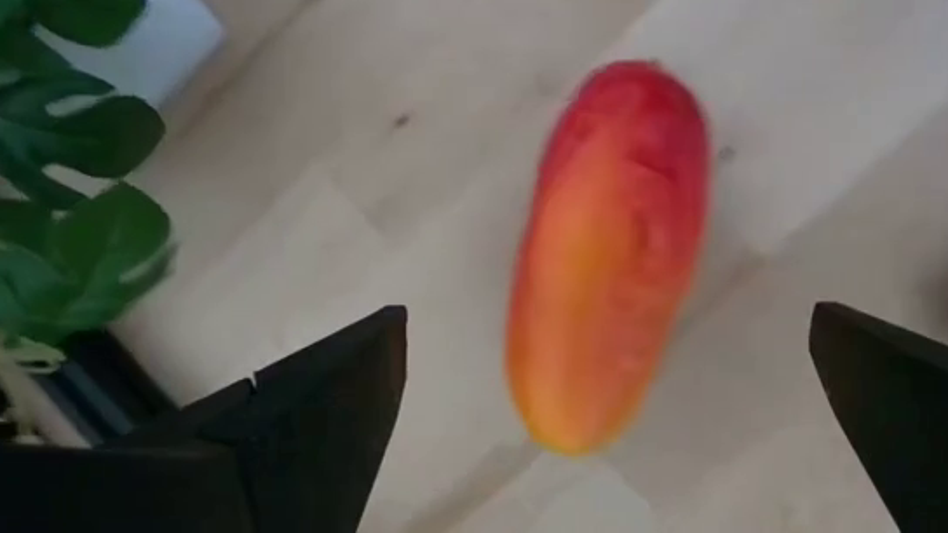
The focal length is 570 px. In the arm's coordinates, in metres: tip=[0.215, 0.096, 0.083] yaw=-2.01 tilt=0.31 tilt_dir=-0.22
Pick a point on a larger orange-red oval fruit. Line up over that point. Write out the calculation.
Larger orange-red oval fruit: pixel (607, 260)
Where the gripper would land: (604, 289)
Error right in the picture ~ 0.001 m
Error up in the picture ~ 0.008 m
Picture right, in the arm's axes = (cos(yaw), sin(yaw)) = (cos(-2.01), sin(-2.01)) = (-0.425, -0.905)
Picture up, in the arm's axes = (-sin(yaw), cos(yaw)) = (0.905, -0.425)
Move = error right * picture right + error up * picture up = 0.001 * (-0.425, -0.905) + 0.008 * (0.905, -0.425) = (0.007, -0.004) m
Target = tip + move = (0.215, 0.096) + (0.007, -0.004) = (0.222, 0.092) m
Length of the move = sqrt(0.007**2 + (-0.004)**2) = 0.008 m
Lined up already (within 0.02 m)? 0.008 < 0.02, so yes
